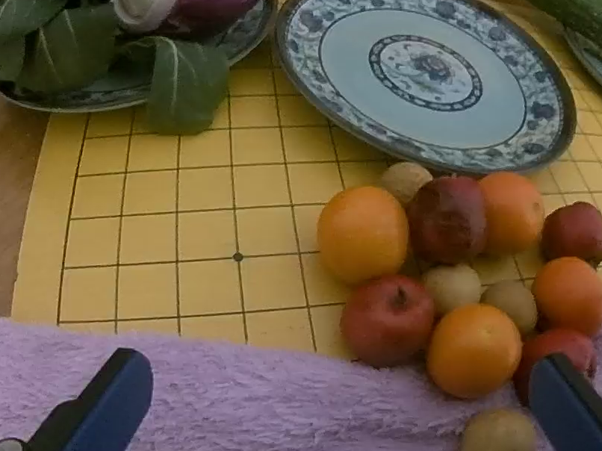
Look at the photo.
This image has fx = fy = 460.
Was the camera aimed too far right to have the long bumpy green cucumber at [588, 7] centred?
no
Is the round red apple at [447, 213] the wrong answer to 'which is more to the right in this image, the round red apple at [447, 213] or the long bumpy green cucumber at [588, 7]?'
yes
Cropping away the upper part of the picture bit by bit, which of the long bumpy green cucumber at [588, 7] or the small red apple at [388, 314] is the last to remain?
the small red apple
